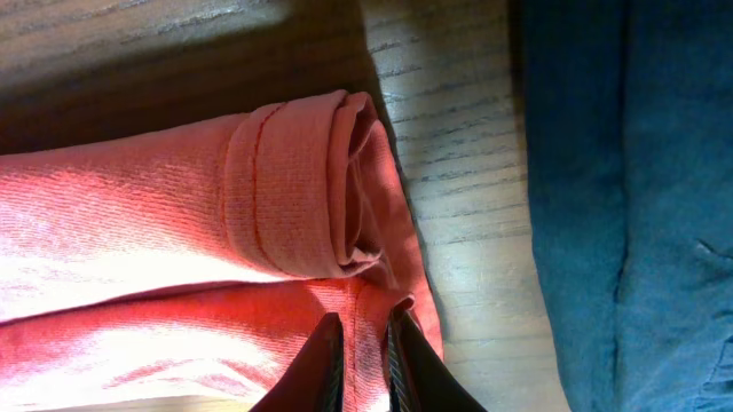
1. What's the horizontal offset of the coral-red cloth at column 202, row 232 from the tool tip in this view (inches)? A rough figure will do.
Left: 1 inch.
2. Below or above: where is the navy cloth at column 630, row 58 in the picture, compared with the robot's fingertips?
The navy cloth at column 630, row 58 appears above the robot's fingertips in the picture.
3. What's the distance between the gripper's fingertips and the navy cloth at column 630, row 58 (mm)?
80 millimeters.
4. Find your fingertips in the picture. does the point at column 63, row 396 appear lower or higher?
The point at column 63, row 396 is lower in the picture.
